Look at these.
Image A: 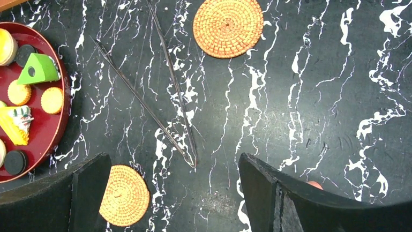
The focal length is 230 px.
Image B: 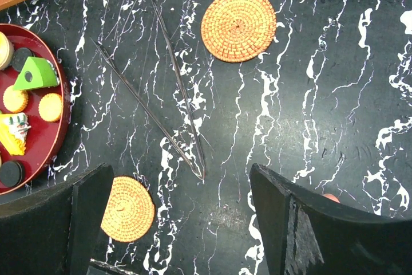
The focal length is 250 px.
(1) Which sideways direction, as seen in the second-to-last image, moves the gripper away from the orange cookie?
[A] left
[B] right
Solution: B
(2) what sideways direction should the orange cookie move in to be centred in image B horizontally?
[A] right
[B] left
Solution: A
